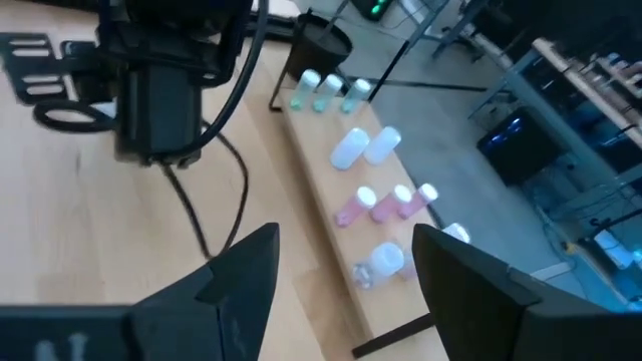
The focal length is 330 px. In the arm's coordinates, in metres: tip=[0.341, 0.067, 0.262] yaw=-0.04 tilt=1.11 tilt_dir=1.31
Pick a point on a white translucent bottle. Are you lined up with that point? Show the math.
White translucent bottle: pixel (331, 86)
Where the gripper would land, going straight down: below the image
Gap right in the image: about 0.082 m
Gap up in the image: about 0.380 m
Image right, in the arm's axes = (cos(yaw), sin(yaw)) = (cos(-0.04), sin(-0.04)) = (0.999, -0.040)
Image up, in the arm's axes = (-sin(yaw), cos(yaw)) = (0.040, 0.999)
Move = gap right * image right + gap up * image up = 0.082 * (0.999, -0.040) + 0.380 * (0.040, 0.999) = (0.097, 0.376) m
New position = tip + move = (0.341, 0.067) + (0.097, 0.376) = (0.438, 0.443) m
Length of the move = sqrt(0.097^2 + 0.376^2) = 0.388 m
Lined up (within 0.02 m)? 0.388 >= 0.02, so no
